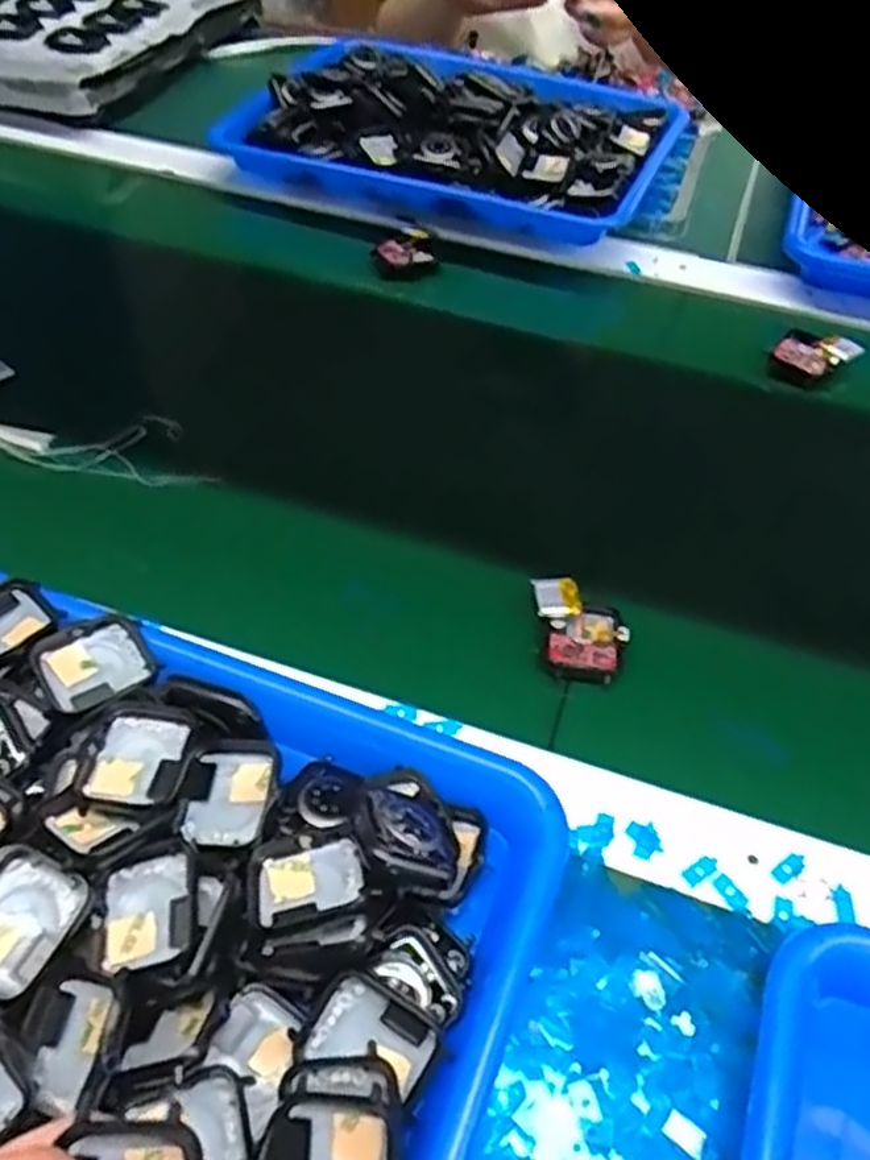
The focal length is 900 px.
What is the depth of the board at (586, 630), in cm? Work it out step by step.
Opposite edges: (568, 577), (568, 678)
True size ≈ 4.8 cm
Apparent size = 678 - 577 = 101 px
Distance = focal length · true size / apparent size = 900 · 4.8 / 101 = 42.8 cm
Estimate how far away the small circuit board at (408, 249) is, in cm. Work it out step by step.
Opposite edges: (372, 253), (433, 244)
True size ≈ 4.4 cm
Apparent size = √((433 - 372)² + (253 - 244)²) = 62 px
Distance = focal length · true size / apparent size = 900 · 4.4 / 62 = 63.9 cm
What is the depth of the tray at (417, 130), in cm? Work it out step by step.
Opposite edges: (243, 102), (646, 196)
True size ≈ 33.1 cm
Apparent size = √((646 - 243)² + (196 - 102)²) = 414 px
Distance = focal length · true size / apparent size = 900 · 33.1 / 414 = 72.0 cm
